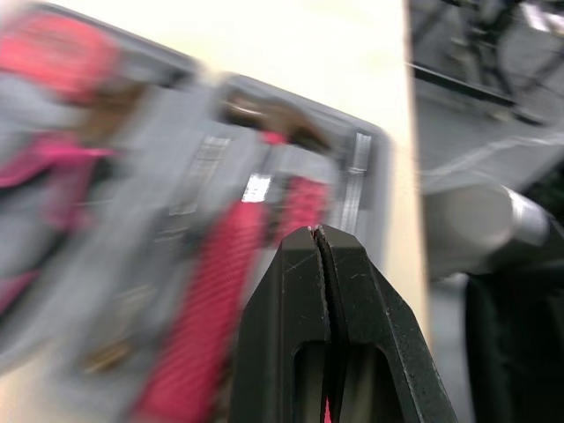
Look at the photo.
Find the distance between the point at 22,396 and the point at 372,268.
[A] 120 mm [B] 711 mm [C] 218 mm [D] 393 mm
[A] 120 mm

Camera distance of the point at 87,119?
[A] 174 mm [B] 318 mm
[A] 174 mm

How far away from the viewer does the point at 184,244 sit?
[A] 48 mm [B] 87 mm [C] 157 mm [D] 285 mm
[C] 157 mm

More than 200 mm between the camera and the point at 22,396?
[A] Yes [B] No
[B] No

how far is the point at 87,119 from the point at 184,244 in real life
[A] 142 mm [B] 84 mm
[B] 84 mm

